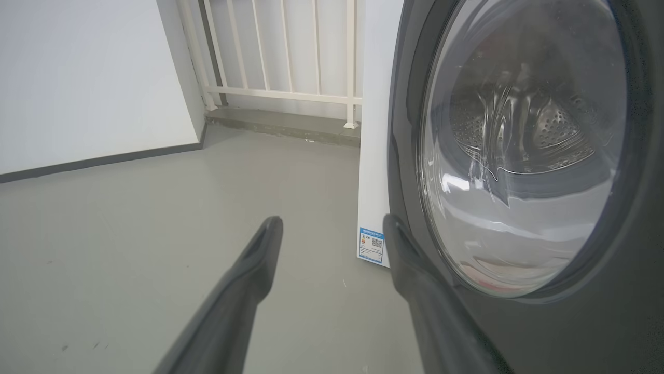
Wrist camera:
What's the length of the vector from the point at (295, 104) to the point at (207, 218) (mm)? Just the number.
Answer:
863
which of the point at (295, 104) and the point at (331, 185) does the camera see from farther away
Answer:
point at (295, 104)
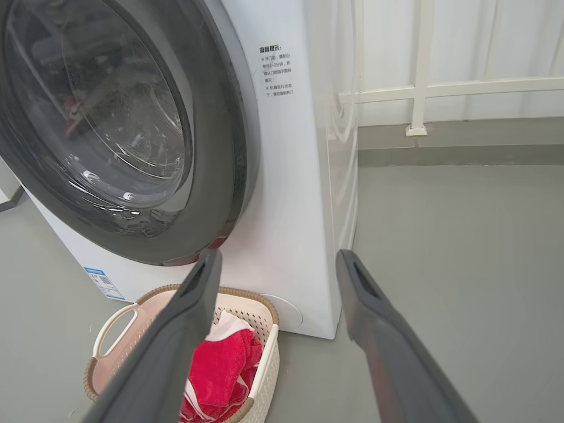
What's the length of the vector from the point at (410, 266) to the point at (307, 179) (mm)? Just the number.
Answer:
429
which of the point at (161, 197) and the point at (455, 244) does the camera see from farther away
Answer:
point at (455, 244)
